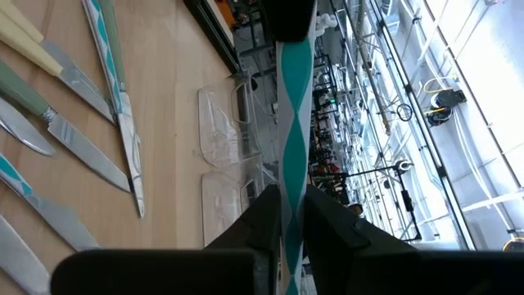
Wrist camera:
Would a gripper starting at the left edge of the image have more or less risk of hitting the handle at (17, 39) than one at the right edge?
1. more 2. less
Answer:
1
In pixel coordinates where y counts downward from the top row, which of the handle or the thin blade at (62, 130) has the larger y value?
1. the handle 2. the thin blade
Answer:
2
